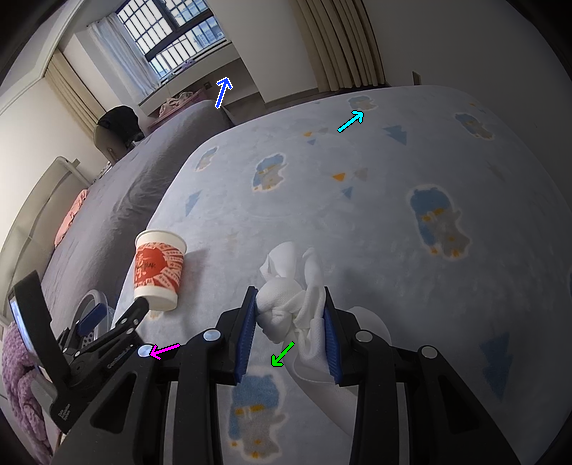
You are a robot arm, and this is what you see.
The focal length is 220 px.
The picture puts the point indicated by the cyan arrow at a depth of 12.6 in.
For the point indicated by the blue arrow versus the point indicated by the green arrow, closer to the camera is the point indicated by the green arrow.
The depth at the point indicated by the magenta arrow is 2.4 in.
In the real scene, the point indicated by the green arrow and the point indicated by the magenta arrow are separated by 4.8 in, point to point.
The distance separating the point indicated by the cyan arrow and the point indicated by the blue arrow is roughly 94.1 in.
